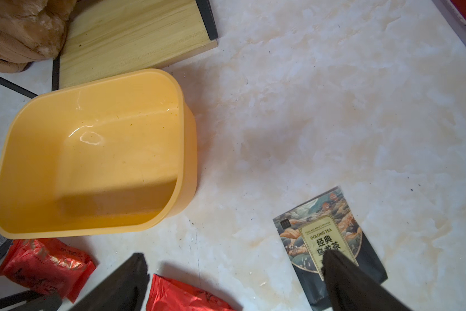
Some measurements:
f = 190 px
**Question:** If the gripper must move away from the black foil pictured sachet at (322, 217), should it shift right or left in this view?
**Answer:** left

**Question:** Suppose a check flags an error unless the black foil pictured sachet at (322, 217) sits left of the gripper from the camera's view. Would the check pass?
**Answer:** no

